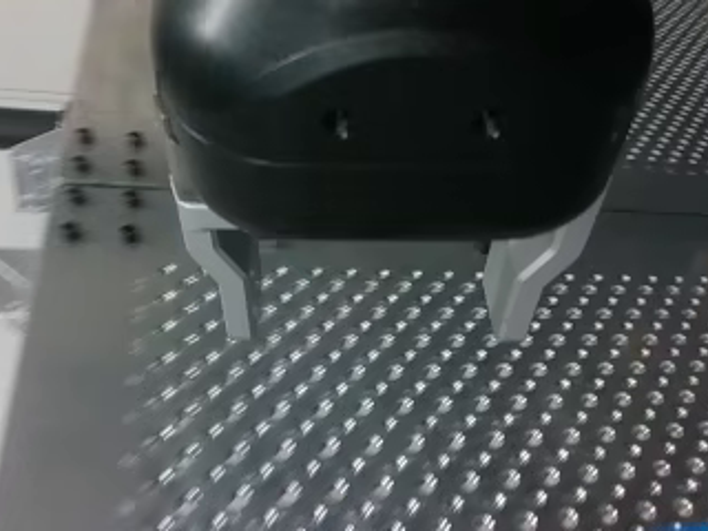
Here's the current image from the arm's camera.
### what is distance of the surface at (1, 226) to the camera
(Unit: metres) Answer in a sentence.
The surface at (1, 226) appears at a camera distance of 0.386 m.

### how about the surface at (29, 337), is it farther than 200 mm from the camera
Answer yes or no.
Yes.

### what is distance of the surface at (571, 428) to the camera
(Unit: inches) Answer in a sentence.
The camera sees the surface at (571, 428) at a depth of 13.0 in.

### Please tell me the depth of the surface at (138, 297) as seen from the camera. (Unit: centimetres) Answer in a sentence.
Relative to the camera, the surface at (138, 297) sits at a depth of 33.3 cm.

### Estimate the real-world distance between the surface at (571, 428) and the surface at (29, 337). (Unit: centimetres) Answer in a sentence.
The actual distance between the surface at (571, 428) and the surface at (29, 337) is close to 26.0 cm.

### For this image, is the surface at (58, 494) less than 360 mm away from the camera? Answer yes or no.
Yes.

